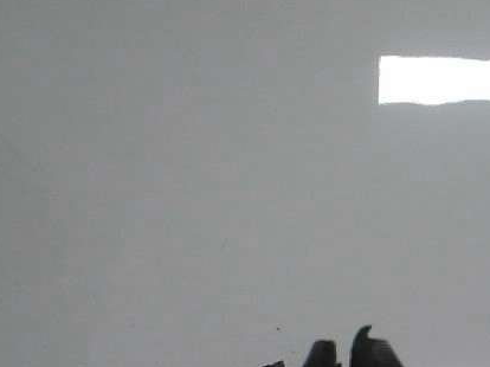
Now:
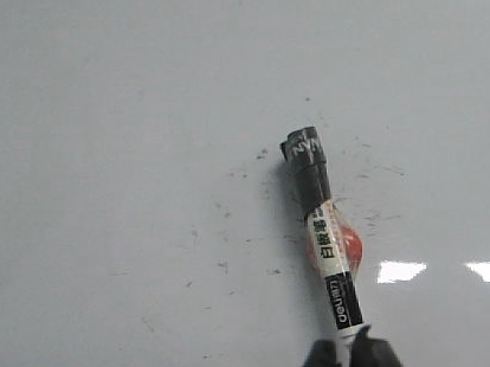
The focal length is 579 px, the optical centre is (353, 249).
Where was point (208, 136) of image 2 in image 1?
[190, 364]
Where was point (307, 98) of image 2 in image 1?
[277, 328]
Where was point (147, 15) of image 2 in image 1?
[142, 258]
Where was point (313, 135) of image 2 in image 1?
out of view
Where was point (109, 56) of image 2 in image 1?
[106, 293]
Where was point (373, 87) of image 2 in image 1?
[334, 317]
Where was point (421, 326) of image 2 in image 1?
out of view
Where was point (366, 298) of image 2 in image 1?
out of view
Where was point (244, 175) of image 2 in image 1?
out of view
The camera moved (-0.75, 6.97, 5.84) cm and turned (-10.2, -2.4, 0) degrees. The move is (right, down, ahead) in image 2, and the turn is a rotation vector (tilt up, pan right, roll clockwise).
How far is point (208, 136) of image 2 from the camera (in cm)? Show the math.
Same point in image 1: (190, 364)
Lens distortion: small
Corrected for the turn = (190, 364) rotated by (10.2, 2.4, 0) degrees = (219, 259)
Disparity in y = 259 - 136 = 123 px
Pixels from centre = 259 - 249 = 10 px
Depth = (focal length * move down - pixels from centre * move ahead) / disparity = (579 * 6.97 - 10 * 5.84) / 123 = (4035.63 - 58.4) / 123 = 3977.23 / 123 = 32.3 cm
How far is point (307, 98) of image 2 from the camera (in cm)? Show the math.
Same point in image 1: (277, 328)
Lens distortion: small
Corrected for the turn = (277, 328) rotated by (10.2, 2.4, 0) degrees = (302, 224)
Disparity in y = 224 - 98 = 126 px
Pixels from centre = 224 - 249 = -25 px
Depth = (focal length * move down - pixels from centre * move ahead) / disparity = (579 * 6.97 - (-25) * 5.84) / 126 = (4035.63 - (-146)) / 126 = 4181.63 / 126 = 33.2 cm
